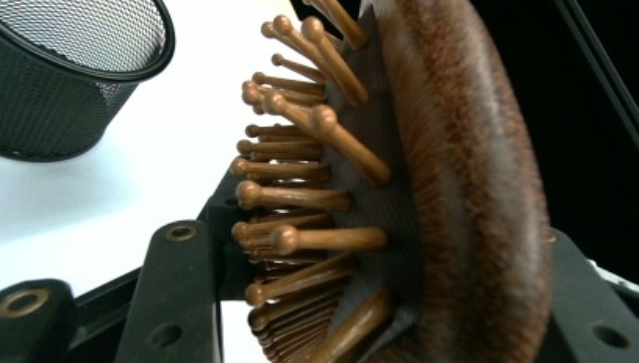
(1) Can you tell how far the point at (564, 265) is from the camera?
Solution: In camera coordinates, the point at (564, 265) has a depth of 6.9 centimeters.
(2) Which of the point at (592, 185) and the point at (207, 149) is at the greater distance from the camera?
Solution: Comparing the point at (207, 149) and the point at (592, 185), the more distant object is the point at (592, 185).
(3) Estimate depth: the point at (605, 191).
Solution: Measured from the camera, the point at (605, 191) is 97.6 centimeters away.
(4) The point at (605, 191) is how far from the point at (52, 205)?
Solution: The point at (52, 205) and the point at (605, 191) sit about 125.4 centimeters from each other.
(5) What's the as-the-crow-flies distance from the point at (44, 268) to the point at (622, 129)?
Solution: The distance of the point at (44, 268) from the point at (622, 129) is about 124.2 centimeters.
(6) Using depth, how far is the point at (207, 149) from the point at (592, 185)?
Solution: Straight-line distance, the point at (207, 149) to the point at (592, 185): 113.7 centimeters.
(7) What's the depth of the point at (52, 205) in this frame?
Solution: The range from the camera to the point at (52, 205) is 19.7 centimeters.
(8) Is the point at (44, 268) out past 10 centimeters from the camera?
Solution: Yes.
